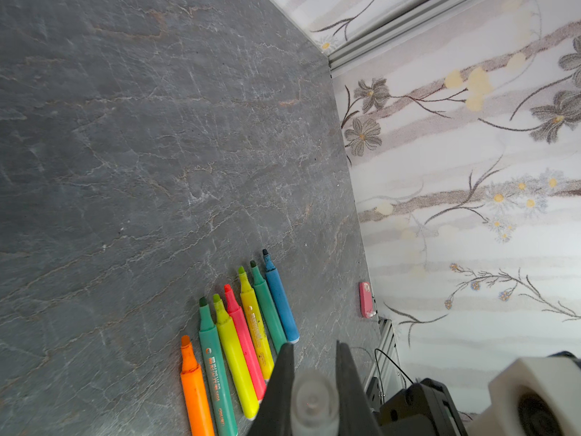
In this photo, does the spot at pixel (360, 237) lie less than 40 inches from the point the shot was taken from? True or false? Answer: True
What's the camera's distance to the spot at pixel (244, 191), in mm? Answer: 301 millimeters
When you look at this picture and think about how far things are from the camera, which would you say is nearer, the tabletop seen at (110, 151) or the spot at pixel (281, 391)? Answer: The spot at pixel (281, 391)
